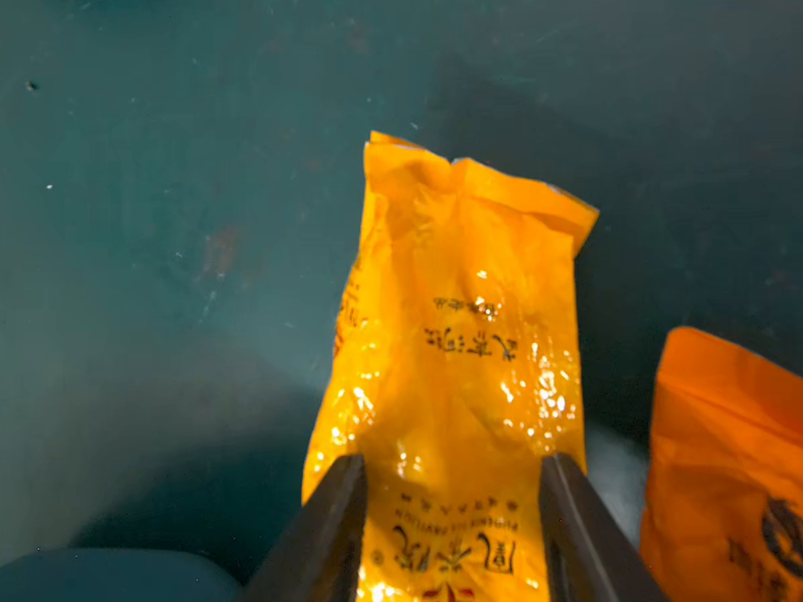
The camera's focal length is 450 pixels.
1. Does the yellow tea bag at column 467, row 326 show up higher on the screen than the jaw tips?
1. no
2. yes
2
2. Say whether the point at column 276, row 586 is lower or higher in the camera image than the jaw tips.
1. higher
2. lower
2
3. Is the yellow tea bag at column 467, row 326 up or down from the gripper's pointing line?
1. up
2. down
1
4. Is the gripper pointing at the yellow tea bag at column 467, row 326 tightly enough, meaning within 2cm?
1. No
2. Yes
1
